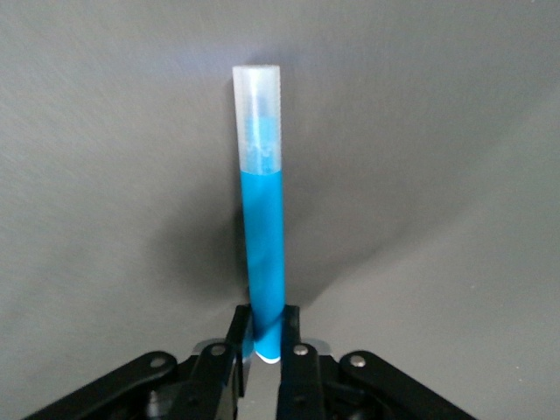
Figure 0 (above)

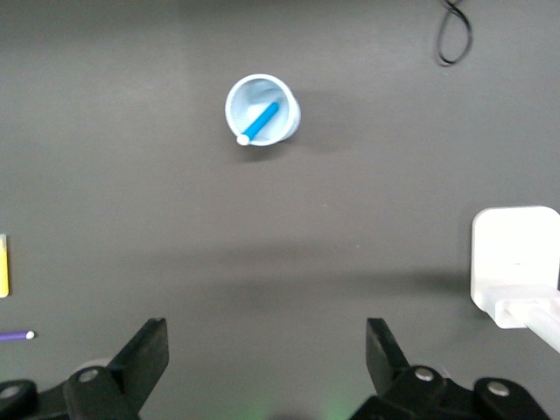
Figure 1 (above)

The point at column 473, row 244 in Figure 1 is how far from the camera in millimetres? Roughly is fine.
523 millimeters, roughly.

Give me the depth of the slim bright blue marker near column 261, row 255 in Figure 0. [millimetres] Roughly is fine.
The depth is 133 millimeters.

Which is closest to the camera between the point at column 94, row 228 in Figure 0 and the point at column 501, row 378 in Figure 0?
The point at column 94, row 228 in Figure 0 sits closer.

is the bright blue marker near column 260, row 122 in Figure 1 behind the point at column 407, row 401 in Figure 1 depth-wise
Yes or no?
yes

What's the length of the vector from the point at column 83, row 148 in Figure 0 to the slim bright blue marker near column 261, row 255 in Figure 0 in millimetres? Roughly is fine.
Estimated: 75 millimeters.

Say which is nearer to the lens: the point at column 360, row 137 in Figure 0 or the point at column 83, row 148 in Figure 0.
Pretty sure it's the point at column 83, row 148 in Figure 0.

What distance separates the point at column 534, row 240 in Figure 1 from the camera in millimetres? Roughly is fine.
Maybe 502 millimeters.

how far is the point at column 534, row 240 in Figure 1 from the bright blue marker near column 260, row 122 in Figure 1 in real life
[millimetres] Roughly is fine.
439 millimeters

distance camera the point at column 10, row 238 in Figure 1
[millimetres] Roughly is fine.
Looks like 666 millimeters.

